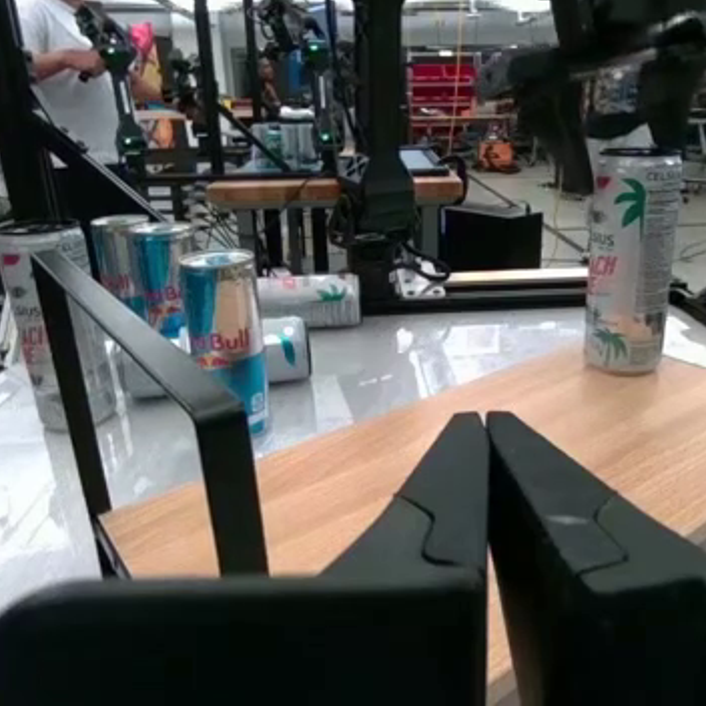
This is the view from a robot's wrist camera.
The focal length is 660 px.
<question>the can at (634, 259) less than 0.15 m from the end effector fingertips</question>
<answer>No</answer>
